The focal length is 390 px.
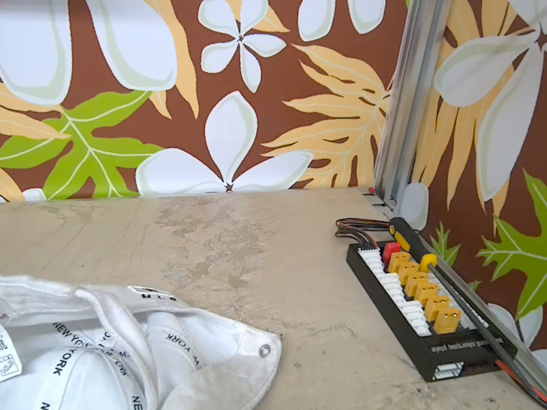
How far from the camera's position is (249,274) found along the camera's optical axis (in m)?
0.348

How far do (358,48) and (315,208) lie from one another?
187 millimetres

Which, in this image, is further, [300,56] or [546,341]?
[300,56]

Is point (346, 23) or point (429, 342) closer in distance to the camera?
point (429, 342)

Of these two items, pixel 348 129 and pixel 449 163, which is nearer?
pixel 449 163

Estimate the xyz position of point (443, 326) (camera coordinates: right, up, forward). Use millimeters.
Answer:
(122, -83, 283)

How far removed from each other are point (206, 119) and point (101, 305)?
0.332 metres

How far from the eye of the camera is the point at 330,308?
1.039 feet

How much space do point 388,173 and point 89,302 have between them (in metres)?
0.436

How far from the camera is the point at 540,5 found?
35.5 centimetres

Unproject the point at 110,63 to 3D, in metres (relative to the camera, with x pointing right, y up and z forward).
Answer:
(-0.177, 0.139, 0.435)

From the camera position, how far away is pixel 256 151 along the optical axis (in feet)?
1.702

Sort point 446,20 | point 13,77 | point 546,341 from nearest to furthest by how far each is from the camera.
point 546,341 < point 13,77 < point 446,20

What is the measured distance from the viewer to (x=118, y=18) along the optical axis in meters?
0.421

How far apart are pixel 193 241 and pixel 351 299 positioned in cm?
16.1

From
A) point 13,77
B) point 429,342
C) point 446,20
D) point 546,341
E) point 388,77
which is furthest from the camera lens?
point 388,77

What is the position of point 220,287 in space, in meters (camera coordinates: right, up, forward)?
(-0.046, -0.066, 0.330)

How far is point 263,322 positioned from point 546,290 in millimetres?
251

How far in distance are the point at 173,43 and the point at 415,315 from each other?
1.163 ft

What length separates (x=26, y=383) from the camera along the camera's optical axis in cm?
21.5

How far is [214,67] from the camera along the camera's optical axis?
463 millimetres

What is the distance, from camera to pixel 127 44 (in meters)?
0.433

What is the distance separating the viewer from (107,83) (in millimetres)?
442
